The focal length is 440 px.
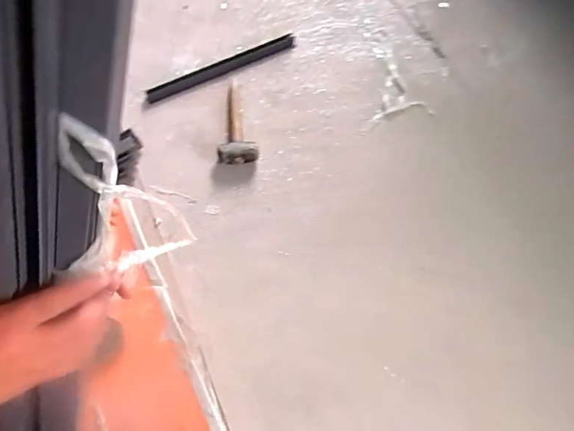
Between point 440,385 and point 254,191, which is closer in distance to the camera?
point 440,385

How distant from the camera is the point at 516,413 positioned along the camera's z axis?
0.842 meters

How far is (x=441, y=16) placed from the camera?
4.290ft

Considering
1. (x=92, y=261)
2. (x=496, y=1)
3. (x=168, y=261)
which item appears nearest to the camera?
(x=92, y=261)

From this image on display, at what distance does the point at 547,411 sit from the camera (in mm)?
832

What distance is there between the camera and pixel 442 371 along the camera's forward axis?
2.958ft

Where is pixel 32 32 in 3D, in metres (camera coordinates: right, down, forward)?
(-0.137, -0.099, 0.231)

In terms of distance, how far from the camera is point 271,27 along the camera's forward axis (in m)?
1.274

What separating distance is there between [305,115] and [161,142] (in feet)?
1.245

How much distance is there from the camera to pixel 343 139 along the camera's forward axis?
3.663ft

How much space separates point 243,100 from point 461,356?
79.9cm

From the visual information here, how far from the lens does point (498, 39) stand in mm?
1238

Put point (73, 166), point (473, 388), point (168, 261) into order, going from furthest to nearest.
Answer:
point (168, 261), point (473, 388), point (73, 166)

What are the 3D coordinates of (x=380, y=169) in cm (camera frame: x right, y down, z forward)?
(22.3, -11.1, 106.1)

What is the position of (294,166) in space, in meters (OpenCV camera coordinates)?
(0.017, -0.122, 1.093)

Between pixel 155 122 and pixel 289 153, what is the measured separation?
1.167 ft

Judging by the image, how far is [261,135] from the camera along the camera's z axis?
1.129 meters

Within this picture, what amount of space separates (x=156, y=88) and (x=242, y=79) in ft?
0.751

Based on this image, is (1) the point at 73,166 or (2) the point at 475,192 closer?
(1) the point at 73,166

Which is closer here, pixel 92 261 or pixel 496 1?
pixel 92 261

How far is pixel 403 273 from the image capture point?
964mm

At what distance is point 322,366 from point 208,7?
3.491 feet

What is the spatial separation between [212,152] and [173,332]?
1.471 feet
